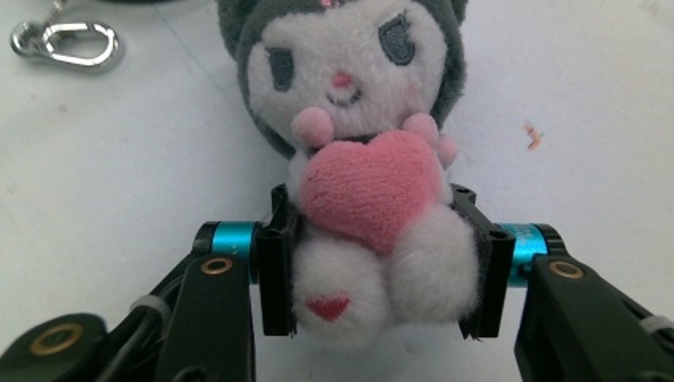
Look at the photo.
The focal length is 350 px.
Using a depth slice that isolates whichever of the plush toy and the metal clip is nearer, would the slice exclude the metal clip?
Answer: Yes.
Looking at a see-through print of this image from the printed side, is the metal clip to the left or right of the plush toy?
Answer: Left.
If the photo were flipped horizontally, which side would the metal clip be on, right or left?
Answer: Right.
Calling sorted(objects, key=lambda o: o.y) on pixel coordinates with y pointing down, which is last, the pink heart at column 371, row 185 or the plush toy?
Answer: The pink heart.
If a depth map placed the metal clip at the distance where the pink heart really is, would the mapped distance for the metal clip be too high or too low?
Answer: Too low.
